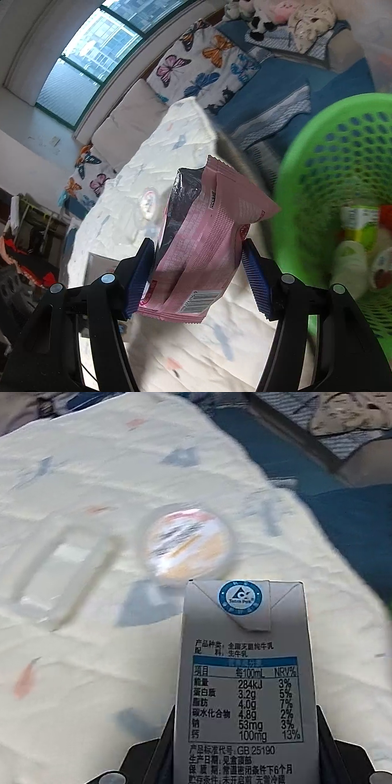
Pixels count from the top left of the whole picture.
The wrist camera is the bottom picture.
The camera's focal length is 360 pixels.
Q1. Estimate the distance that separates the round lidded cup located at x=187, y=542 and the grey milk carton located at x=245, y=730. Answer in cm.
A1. 16.4

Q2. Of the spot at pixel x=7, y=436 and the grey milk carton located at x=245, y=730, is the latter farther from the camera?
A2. No

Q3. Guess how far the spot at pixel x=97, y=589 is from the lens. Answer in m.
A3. 0.242

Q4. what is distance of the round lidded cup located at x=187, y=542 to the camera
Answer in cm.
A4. 24.0

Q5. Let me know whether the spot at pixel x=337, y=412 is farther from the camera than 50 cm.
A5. Yes

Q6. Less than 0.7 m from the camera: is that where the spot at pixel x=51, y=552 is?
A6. Yes

